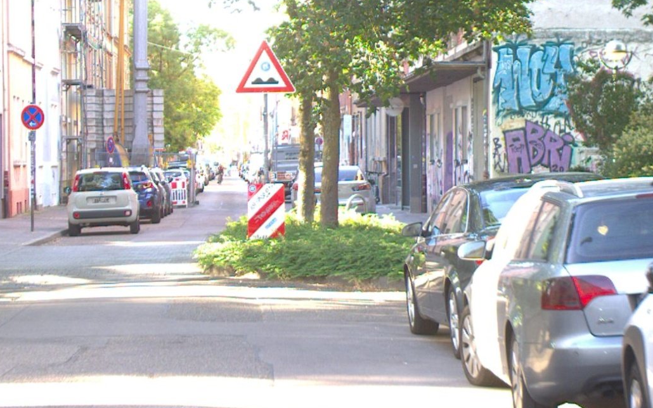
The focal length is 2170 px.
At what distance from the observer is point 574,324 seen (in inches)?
469

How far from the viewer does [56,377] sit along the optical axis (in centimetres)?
1587

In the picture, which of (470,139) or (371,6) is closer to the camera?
(371,6)

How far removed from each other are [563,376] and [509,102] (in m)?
35.0

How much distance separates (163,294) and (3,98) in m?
31.3

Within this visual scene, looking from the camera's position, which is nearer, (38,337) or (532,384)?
(532,384)

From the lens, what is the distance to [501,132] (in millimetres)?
49907

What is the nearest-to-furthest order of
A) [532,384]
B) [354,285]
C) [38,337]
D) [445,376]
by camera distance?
[532,384]
[445,376]
[38,337]
[354,285]

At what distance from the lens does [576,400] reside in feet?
39.5

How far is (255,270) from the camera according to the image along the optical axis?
29204 mm

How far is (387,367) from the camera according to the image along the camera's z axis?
55.3ft

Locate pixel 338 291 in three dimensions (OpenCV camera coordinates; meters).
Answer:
(0.14, 1.07, 26.54)

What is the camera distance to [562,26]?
46.7 metres

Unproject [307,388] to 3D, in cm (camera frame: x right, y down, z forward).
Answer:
(-14, 129, 1523)

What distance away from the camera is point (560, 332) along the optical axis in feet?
39.6

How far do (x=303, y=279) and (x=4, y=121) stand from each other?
30129 millimetres

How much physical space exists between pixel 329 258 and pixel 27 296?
4221 millimetres

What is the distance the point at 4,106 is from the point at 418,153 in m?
20.5

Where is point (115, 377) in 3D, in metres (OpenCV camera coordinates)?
(-1.54, 1.26, 15.82)

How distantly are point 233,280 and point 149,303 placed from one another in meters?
4.41

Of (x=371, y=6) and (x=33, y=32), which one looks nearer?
(x=371, y=6)

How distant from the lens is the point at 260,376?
628 inches

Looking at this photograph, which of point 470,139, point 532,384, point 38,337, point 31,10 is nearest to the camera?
point 532,384
